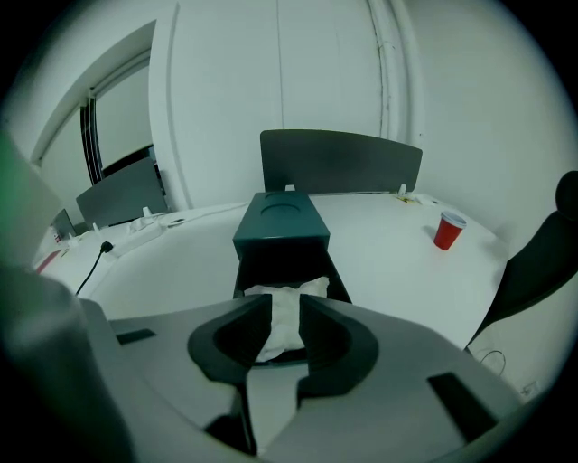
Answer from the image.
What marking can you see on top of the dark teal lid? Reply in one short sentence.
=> It has a curved, arc-shaped line on it.
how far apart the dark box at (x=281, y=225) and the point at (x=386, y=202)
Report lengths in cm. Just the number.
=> 52.1
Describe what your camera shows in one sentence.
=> A gripper is in front of a white table holding a dark box with something white in it and a red cup, with dark grey panels and white walls behind.
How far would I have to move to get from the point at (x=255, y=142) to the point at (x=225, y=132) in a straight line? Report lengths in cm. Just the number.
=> 13.1
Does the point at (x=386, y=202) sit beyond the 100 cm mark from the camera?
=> No.
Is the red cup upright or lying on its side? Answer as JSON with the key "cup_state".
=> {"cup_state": "upright"}
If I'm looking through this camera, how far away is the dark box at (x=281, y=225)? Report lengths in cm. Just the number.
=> 23.1
